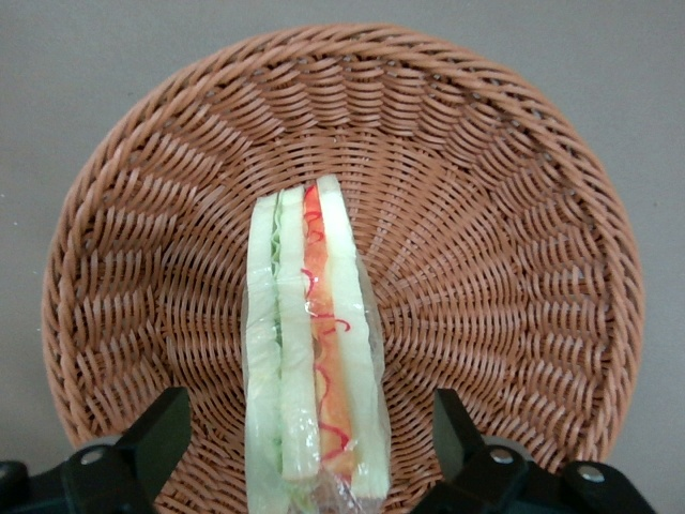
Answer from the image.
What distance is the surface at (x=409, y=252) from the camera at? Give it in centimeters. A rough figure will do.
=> around 24 cm
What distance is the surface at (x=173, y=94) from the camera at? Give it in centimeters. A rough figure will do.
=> around 19 cm
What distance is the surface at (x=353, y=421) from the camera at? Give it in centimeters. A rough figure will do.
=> around 14 cm
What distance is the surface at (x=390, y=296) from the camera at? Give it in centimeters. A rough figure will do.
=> around 24 cm
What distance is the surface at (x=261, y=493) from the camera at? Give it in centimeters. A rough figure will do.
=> around 14 cm
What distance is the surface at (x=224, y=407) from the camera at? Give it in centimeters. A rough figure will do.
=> around 25 cm
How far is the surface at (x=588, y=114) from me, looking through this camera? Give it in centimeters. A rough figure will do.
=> around 25 cm
